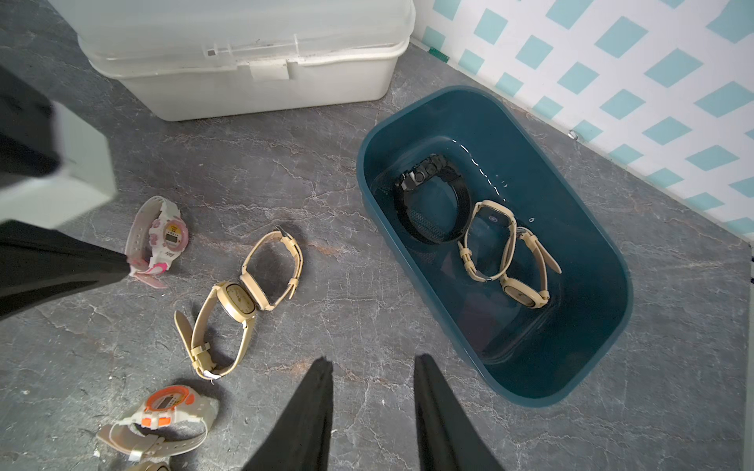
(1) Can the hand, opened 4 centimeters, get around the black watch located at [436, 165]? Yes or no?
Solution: No
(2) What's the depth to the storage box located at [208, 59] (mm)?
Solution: 212
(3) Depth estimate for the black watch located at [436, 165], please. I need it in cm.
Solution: 24.8
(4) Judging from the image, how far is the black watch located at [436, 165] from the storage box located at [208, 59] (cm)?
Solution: 20.8
